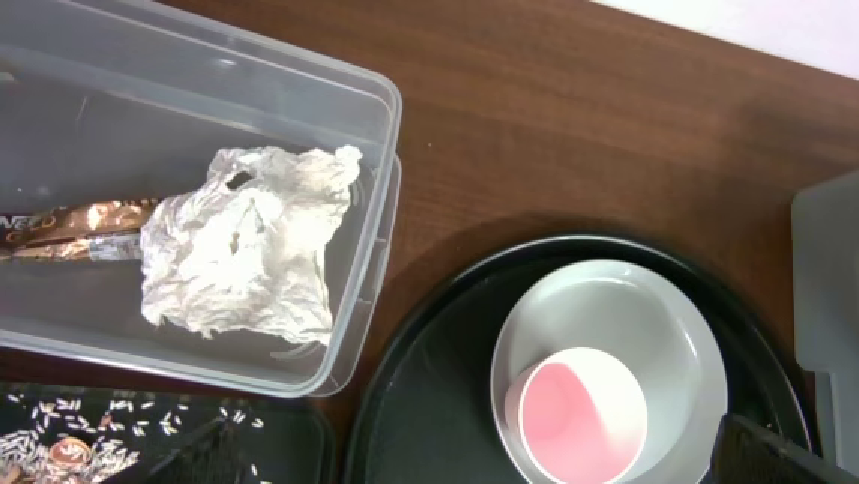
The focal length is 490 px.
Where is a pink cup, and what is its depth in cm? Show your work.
Location: (575, 406)
Edges: (526, 449), (641, 392)
Span in pixels = √((641 − 526)² + (449 − 392)²) = 128 px
Actual span ≈ 7.6 cm
Distance from the camera = focal length × actual span ÷ span in pixels = 490 × 7.6 ÷ 128 = 29.1 cm
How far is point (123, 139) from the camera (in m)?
0.337
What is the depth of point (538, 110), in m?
0.422
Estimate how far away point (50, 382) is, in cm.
29.9
